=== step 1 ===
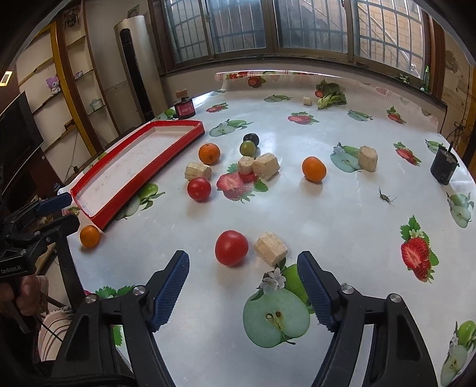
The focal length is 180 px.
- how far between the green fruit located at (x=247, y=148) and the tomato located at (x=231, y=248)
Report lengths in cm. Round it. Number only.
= 18
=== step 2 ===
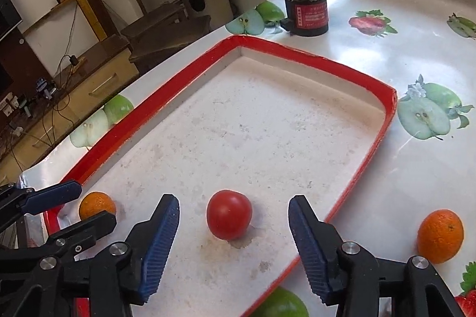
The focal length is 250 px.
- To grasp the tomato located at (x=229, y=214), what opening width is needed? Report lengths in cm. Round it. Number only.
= 3
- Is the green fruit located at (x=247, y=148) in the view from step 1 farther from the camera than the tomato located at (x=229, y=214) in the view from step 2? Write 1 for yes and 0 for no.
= 1
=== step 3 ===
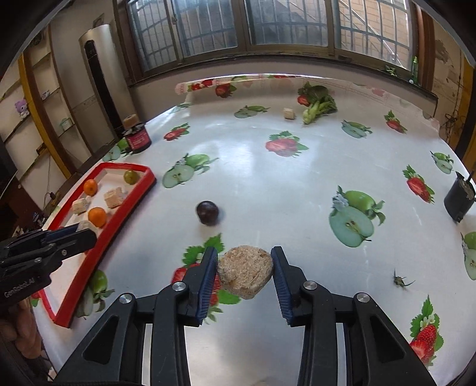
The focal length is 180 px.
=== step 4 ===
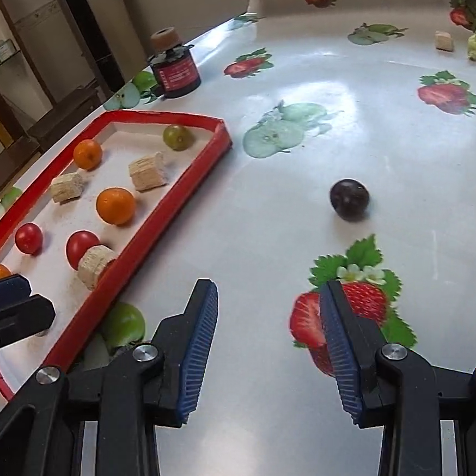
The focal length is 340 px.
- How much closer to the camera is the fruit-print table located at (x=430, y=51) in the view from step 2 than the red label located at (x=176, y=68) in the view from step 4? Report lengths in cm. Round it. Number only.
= 16
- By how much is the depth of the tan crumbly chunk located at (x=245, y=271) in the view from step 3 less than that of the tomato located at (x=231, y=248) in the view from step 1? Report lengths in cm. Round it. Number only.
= 6
